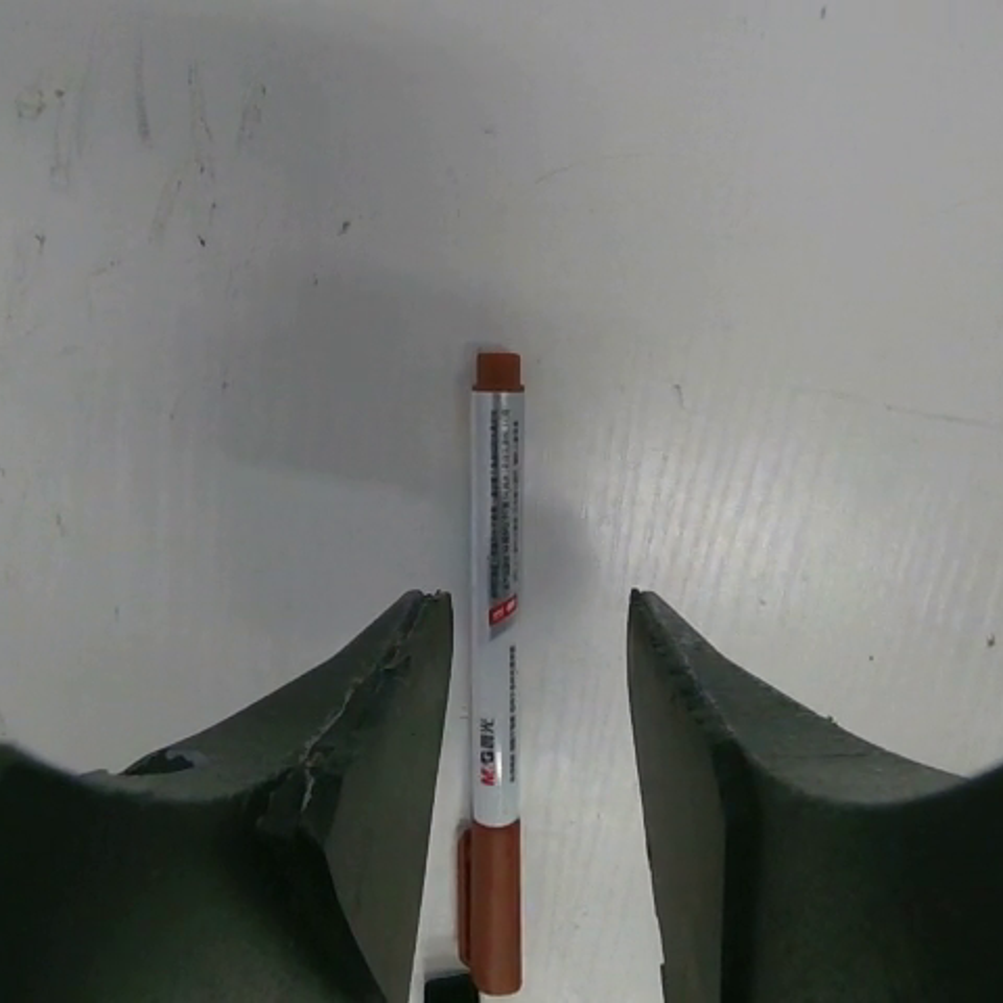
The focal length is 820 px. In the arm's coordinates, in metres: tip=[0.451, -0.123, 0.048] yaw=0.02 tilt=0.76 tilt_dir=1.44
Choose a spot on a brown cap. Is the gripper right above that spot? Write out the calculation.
Brown cap: at (490, 851)
Going straight down, the gripper lands at: (521, 578)
Offset right in the picture ≈ -0.006 m
Offset up in the picture ≈ -0.063 m
Picture right, in the arm's axes = (cos(yaw), sin(yaw)) = (cos(0.02), sin(0.02)) = (1.000, 0.020)
Picture up, in the arm's axes = (-sin(yaw), cos(yaw)) = (-0.020, 1.000)
Move = offset right × picture right + offset up × picture up = -0.006 × (1.000, 0.020) + (-0.063) × (-0.020, 1.000) = (-0.005, -0.063) m
Goal = tip + move = (0.451, -0.123) + (-0.005, -0.063) = (0.446, -0.186) m
Length of the move = √((-0.005)² + (-0.063)²) = 0.063 m
Lined up (within 0.02 m)? 0.063 ≥ 0.02, so no
